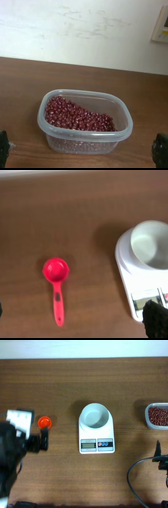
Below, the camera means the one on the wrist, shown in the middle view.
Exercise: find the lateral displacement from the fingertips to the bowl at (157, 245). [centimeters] right 21
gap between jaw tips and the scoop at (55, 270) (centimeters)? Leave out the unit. 29
